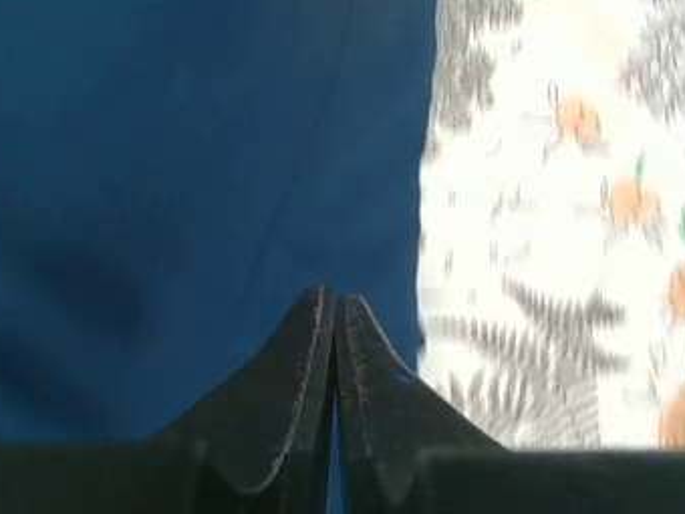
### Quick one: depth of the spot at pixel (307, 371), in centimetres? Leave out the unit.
10.3

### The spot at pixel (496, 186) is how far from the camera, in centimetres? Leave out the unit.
25.1

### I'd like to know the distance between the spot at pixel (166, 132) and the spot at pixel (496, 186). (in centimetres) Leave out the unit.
10.4

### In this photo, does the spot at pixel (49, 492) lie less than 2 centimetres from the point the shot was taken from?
No

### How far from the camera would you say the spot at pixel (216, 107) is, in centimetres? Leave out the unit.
22.2

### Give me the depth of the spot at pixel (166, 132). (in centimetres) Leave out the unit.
22.1

